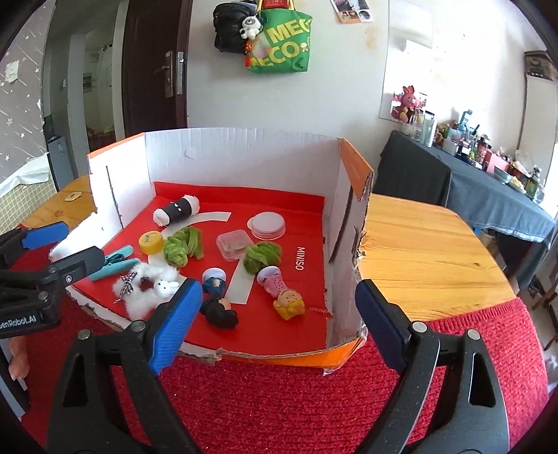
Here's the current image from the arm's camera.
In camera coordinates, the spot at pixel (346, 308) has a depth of 5.3 inches.
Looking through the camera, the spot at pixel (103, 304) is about 5.3 inches away.
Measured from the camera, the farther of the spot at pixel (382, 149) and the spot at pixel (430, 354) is the spot at pixel (382, 149).
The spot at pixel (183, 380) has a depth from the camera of 4.3 inches.
